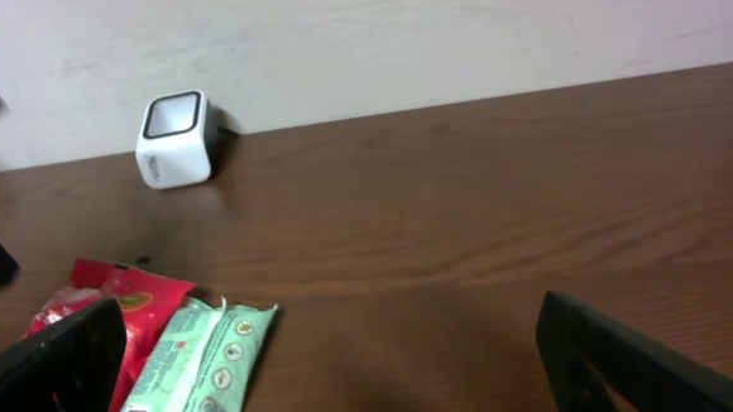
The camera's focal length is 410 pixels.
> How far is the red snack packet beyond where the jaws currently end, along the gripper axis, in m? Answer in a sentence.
Moving straight along its axis, the tool tip reaches the level of the red snack packet after 0.181 metres.
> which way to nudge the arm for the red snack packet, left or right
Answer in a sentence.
The side of the gripper that the red snack packet is on is the left.
